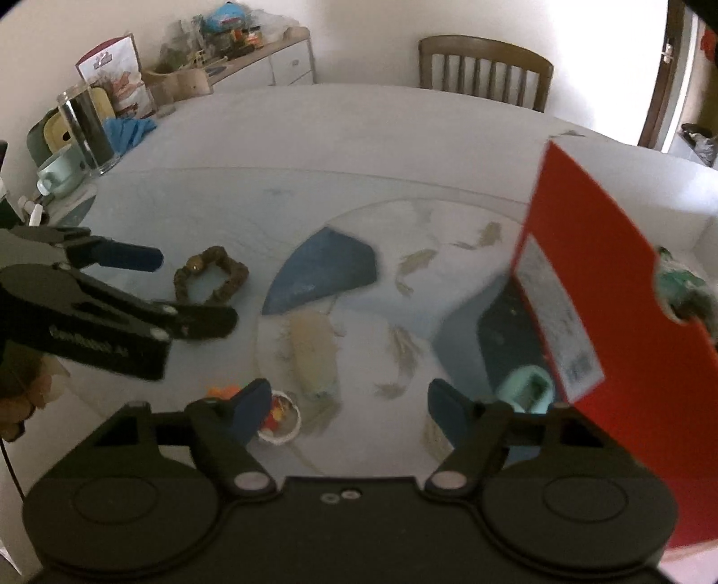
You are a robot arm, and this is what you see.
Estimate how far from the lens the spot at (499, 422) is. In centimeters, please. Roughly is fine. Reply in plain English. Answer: Maybe 8 centimeters.
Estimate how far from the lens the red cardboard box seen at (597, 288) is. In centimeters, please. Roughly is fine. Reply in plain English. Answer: Maybe 13 centimeters.
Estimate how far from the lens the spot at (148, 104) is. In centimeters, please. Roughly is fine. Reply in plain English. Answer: Maybe 56 centimeters.
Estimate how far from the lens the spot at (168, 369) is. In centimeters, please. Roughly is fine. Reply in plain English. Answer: Maybe 20 centimeters.
